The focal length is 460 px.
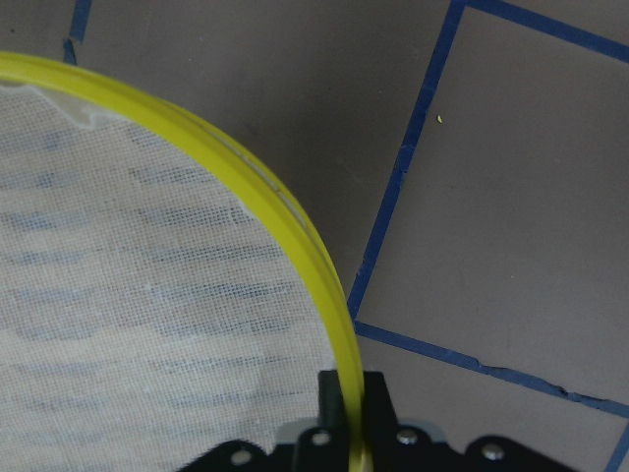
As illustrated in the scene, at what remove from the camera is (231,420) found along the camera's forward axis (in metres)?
0.172

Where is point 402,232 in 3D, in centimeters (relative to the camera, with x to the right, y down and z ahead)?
(6.1, -0.2, 32.4)

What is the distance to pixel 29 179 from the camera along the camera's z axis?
15.3 centimetres

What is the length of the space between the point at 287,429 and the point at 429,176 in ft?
0.676

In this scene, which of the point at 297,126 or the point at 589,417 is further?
the point at 589,417

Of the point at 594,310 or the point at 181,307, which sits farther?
the point at 594,310

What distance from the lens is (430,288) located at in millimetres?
331

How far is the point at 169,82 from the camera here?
309 mm

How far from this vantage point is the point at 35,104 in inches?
5.61

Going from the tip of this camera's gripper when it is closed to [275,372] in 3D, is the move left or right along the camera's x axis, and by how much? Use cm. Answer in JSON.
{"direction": "left", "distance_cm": 2.7}

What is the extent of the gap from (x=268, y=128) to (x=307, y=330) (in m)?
0.188

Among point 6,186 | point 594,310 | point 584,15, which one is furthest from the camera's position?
point 594,310

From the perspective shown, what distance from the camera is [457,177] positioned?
316 millimetres

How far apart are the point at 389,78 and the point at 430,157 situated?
2.37 inches

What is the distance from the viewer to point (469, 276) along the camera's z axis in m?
0.329

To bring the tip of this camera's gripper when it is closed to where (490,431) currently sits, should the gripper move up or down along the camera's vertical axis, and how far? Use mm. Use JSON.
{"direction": "down", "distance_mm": 92}

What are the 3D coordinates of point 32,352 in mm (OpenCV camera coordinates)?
(-103, 42, 165)

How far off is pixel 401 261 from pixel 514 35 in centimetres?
16.7

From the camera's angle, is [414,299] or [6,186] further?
[414,299]

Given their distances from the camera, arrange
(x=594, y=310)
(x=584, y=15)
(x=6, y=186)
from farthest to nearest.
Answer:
(x=594, y=310), (x=584, y=15), (x=6, y=186)

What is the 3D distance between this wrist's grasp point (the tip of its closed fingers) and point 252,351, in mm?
39

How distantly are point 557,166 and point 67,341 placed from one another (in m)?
0.308

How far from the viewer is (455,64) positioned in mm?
303

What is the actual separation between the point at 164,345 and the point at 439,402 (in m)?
0.250

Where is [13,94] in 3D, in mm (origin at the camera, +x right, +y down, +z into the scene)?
(-94, -44, 140)

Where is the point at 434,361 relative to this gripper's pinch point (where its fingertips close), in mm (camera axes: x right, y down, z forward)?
(76, 36, 181)

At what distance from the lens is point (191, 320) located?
165 mm
